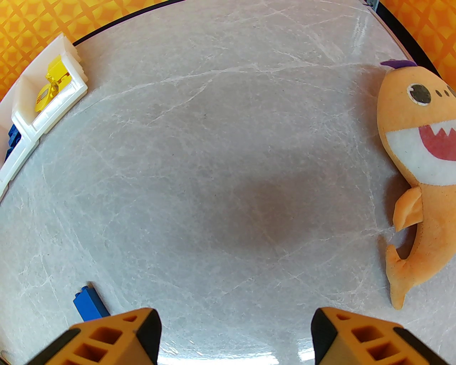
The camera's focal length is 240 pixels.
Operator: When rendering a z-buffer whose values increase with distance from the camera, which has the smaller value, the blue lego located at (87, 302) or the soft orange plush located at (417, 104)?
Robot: the soft orange plush
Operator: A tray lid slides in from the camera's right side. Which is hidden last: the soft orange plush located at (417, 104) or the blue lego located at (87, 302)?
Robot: the blue lego
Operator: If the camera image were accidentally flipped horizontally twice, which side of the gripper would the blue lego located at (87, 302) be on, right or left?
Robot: left
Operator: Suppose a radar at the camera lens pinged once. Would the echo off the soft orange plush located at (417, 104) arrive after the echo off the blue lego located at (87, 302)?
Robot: no
